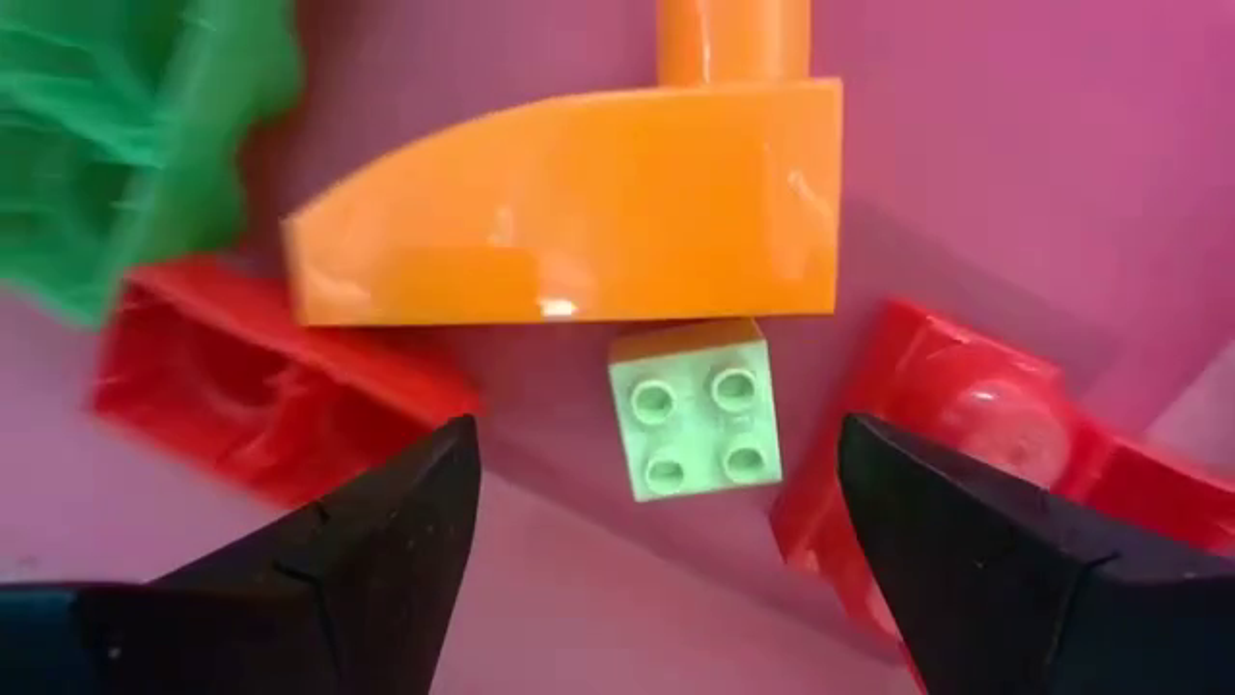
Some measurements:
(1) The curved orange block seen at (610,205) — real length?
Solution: ~9.2 centimeters
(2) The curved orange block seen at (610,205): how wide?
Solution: ~3.7 centimeters
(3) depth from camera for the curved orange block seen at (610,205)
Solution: ~10.6 centimeters
